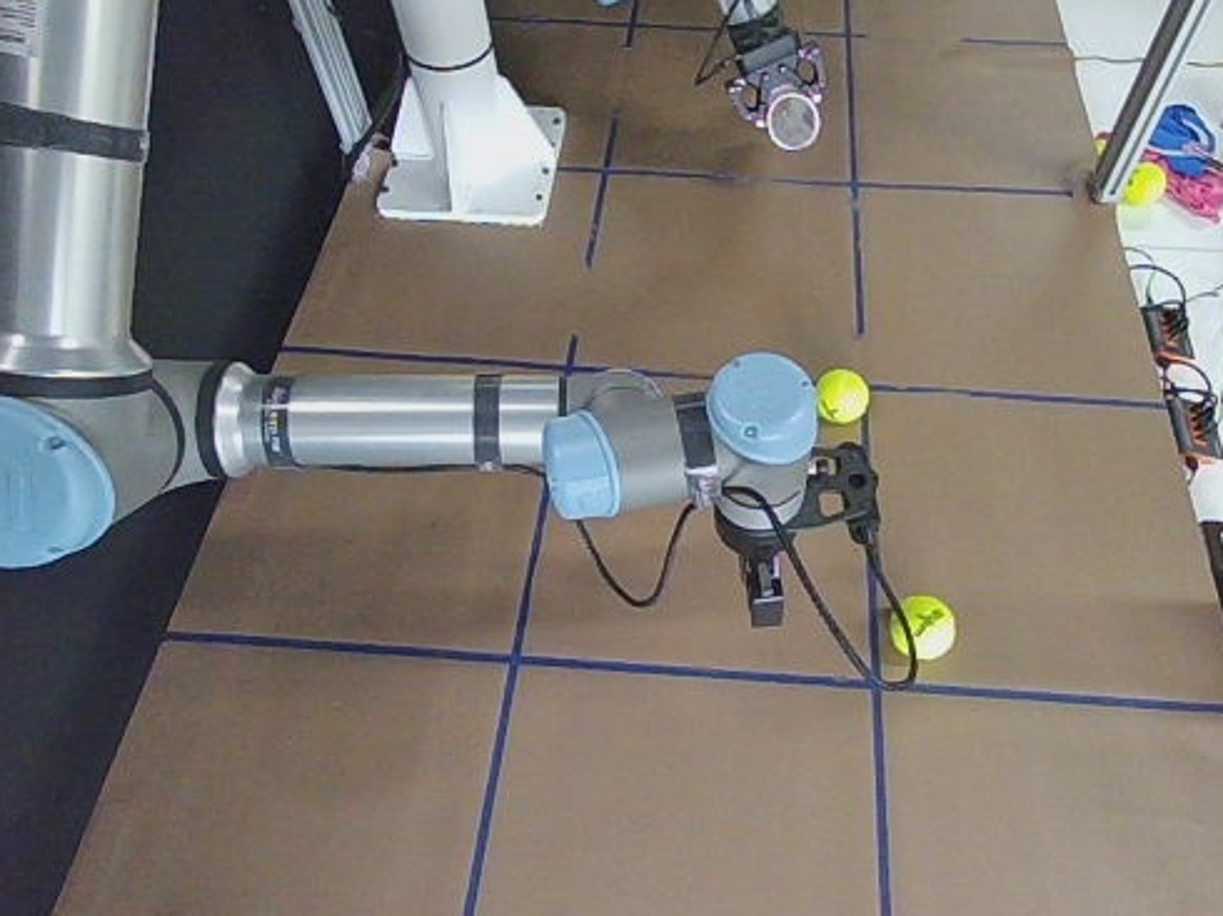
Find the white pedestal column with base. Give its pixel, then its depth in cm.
(465, 148), 137.2 cm
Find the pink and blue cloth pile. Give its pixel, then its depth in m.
(1184, 141), 1.641 m
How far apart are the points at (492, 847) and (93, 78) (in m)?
0.75
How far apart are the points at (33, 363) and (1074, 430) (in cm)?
109.9
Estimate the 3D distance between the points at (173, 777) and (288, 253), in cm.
82.8
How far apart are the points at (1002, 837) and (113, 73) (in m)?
0.98
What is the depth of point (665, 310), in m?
1.31
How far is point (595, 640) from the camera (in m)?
1.03
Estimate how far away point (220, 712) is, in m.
0.99
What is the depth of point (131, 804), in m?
0.94
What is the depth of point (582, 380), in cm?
76.8
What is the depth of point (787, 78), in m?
1.29
